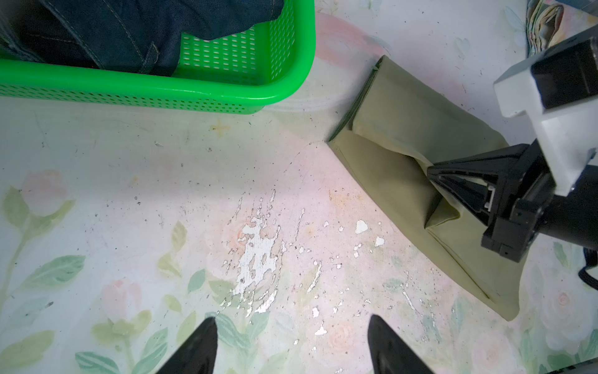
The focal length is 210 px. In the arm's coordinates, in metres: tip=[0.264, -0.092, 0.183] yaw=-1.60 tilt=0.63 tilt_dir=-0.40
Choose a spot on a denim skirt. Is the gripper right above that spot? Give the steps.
Denim skirt: at (129, 29)
Where the gripper would land: (253, 262)
Error right in the picture ~ -0.118 m
Error up in the picture ~ 0.205 m
Picture right, in the arm's axes = (cos(yaw), sin(yaw)) = (cos(-1.60), sin(-1.60)) = (-0.029, -1.000)
Picture up, in the arm's axes = (-sin(yaw), cos(yaw)) = (1.000, -0.029)
Move = error right * picture right + error up * picture up = -0.118 * (-0.029, -1.000) + 0.205 * (1.000, -0.029) = (0.208, 0.112) m
Goal = tip + move = (0.264, -0.092) + (0.208, 0.112) = (0.472, 0.020) m
Length of the move = sqrt(0.208**2 + 0.112**2) = 0.236 m
Lined up (within 0.02 m)? 0.236 >= 0.02, so no
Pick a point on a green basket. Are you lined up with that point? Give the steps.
Green basket: at (194, 87)
Where the gripper would land: (253, 262)
Error right in the picture ~ -0.059 m
Error up in the picture ~ 0.147 m
Picture right, in the arm's axes = (cos(yaw), sin(yaw)) = (cos(-1.60), sin(-1.60)) = (-0.029, -1.000)
Picture up, in the arm's axes = (-sin(yaw), cos(yaw)) = (1.000, -0.029)
Move = error right * picture right + error up * picture up = -0.059 * (-0.029, -1.000) + 0.147 * (1.000, -0.029) = (0.149, 0.055) m
Goal = tip + move = (0.264, -0.092) + (0.149, 0.055) = (0.413, -0.037) m
Length of the move = sqrt(0.149**2 + 0.055**2) = 0.159 m
Lined up (within 0.02 m)? 0.159 >= 0.02, so no
